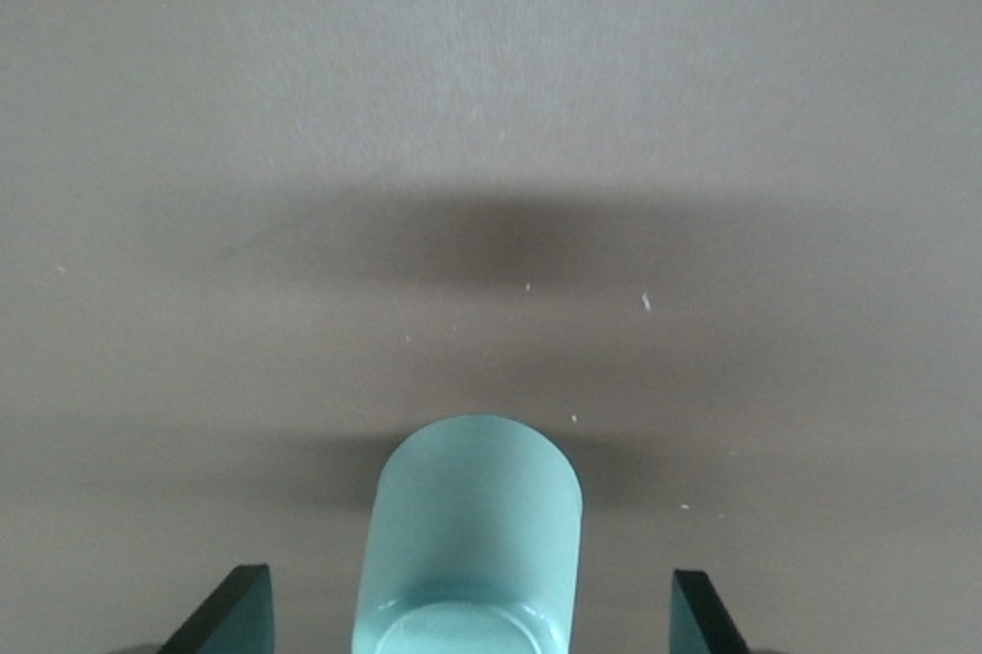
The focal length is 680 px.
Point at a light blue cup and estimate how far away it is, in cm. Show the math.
Position in the image: (474, 539)
Edge pixels: (364, 568), (574, 592)
Size in pixels = √((574 - 364)² + (592 - 568)²) = 211 px
Physical size ≈ 6.0 cm
Distance = focal length · physical size / size in pixels = 680 · 6.0 / 211 = 19.3 cm
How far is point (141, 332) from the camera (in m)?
0.229
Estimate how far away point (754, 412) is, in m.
0.239
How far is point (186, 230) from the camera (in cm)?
22.0
